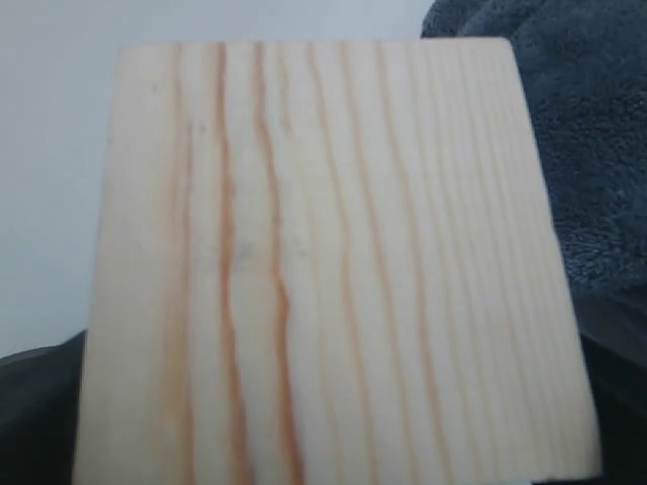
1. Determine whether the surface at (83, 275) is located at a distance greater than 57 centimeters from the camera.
nope
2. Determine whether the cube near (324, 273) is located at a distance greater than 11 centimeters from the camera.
nope
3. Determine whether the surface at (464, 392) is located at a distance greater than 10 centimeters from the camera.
nope
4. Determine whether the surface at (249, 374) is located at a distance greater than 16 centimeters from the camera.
nope
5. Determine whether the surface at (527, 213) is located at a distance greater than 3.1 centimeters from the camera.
yep
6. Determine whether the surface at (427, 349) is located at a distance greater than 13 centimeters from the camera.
nope
